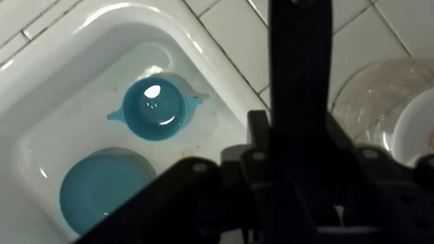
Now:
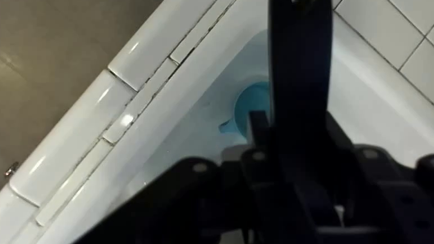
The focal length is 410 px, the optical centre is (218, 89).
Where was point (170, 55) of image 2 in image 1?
[23, 30]
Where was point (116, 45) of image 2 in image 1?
hidden
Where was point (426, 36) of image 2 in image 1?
hidden
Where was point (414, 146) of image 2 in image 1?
hidden
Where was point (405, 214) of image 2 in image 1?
on the gripper
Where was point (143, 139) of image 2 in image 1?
out of view
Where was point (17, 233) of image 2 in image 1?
out of view
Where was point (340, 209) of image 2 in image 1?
on the gripper
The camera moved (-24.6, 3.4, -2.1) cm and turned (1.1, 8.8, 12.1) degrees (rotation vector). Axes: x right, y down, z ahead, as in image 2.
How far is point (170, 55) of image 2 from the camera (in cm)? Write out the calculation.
Same point in image 1: (23, 30)
Lens distortion: small
With the camera's turn undone = (23, 30) rotated by (-1.1, -8.8, -12.1) degrees = (-68, 86)
Parallax in x = -68 − 170 = -238 px
Pixels from centre = -68 − 218 = -286 px
Depth = (focal length × move right − pixels from centre × move ahead) ÷ parallax = (410 × (-24.6) − (-286) × (-2.1)) ÷ (-238) = (-10086 − 600.6) ÷ (-238) = -10686.6 ÷ (-238) = 44.9 cm
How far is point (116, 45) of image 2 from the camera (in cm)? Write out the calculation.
Same point in image 1: hidden, so can't triangulate
Depth ≈ 135.2 cm
